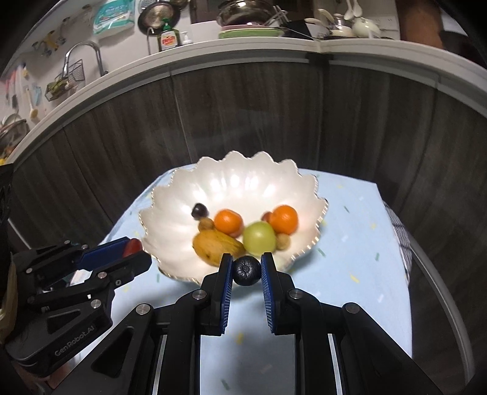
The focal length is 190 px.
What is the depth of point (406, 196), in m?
0.293
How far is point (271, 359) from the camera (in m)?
0.159
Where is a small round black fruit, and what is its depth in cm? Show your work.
Location: (246, 270)
Opposite edges: (247, 255), (247, 286)
Size in the image = 286 - 255 = 31 px
True size ≈ 2.0 cm
Distance from the camera = focal length * true size / size in the image = 190 * 2.0 / 31 = 12.3 cm
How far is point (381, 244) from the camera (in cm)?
24.4
